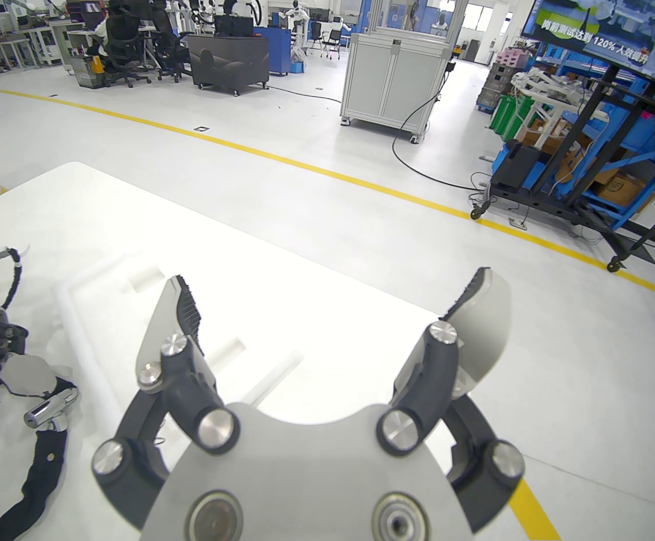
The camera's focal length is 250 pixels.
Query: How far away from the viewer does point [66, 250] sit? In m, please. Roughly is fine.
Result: about 0.4 metres
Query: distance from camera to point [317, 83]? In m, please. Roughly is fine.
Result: about 4.1 metres
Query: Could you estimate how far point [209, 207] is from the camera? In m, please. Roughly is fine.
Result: about 1.5 metres
